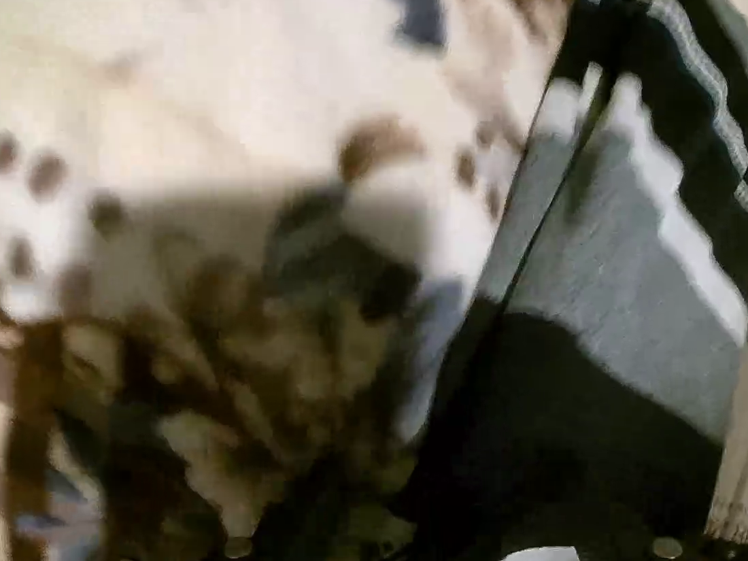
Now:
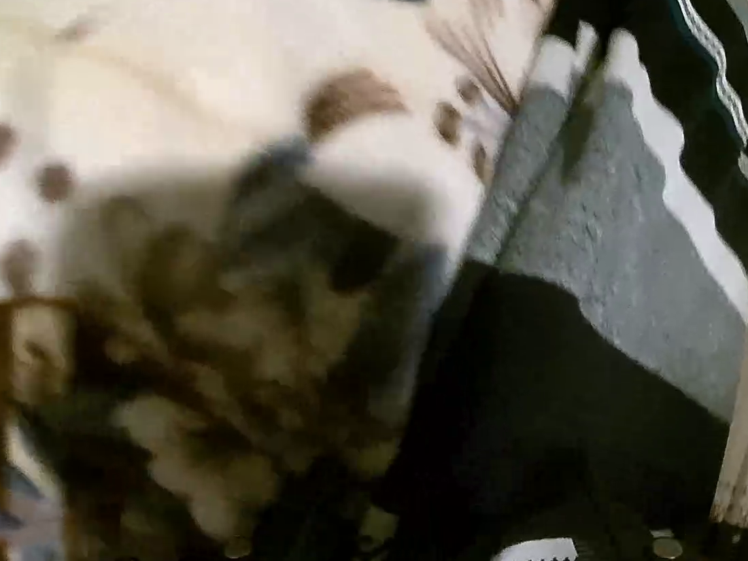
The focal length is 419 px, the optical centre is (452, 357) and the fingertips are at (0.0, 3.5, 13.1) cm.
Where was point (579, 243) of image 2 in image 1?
[580, 280]
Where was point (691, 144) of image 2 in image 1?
[690, 178]
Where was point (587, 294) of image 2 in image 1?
[586, 327]
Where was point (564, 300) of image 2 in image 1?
[564, 334]
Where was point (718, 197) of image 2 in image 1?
[715, 227]
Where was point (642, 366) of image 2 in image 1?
[636, 391]
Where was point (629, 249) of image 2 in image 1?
[626, 283]
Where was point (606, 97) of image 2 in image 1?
[609, 141]
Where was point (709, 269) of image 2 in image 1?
[705, 297]
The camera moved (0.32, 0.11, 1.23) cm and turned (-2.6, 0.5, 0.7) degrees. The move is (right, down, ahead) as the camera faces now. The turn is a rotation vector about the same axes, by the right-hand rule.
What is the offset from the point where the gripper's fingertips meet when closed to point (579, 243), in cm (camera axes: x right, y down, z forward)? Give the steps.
Same point in image 1: (580, 280)
Lens distortion: too large to triangulate
Depth by eye ≈ 12.4 cm
Right of the camera ≈ 4.0 cm
Down from the camera ≈ -3.6 cm
From the fingertips = (right, down, depth) - fingertips = (4.0, -3.6, 12.4) - (0.0, 3.5, 13.1) = (4.0, -7.1, -0.7) cm
Between the fingers? no
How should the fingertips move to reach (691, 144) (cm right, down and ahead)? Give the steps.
Same point in image 1: (690, 178)
Lens distortion: too large to triangulate
Depth by eye ≈ 16.7 cm
Right of the camera ≈ 12.1 cm
Down from the camera ≈ -10.8 cm
From the fingertips = (right, down, depth) - fingertips = (12.1, -10.8, 16.7) - (0.0, 3.5, 13.1) = (12.1, -14.3, 3.6) cm
Between the fingers? no
